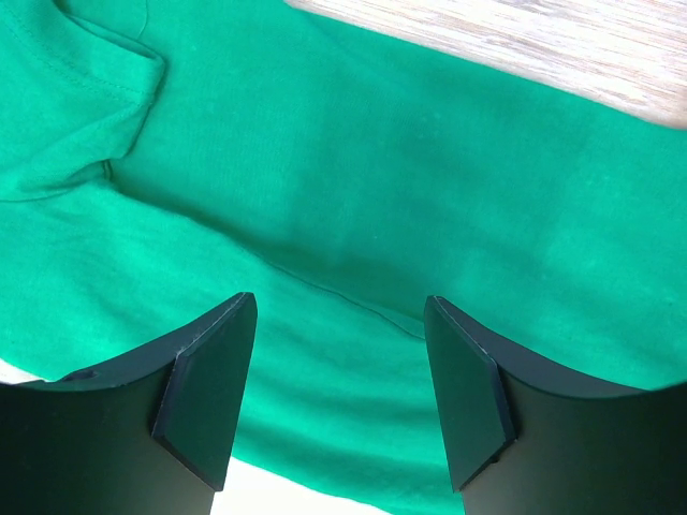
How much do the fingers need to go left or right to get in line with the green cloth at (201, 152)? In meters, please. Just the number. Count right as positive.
-0.065
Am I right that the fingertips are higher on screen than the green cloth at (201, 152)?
no
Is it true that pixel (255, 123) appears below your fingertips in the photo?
no
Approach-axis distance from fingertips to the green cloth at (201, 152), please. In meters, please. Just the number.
0.081
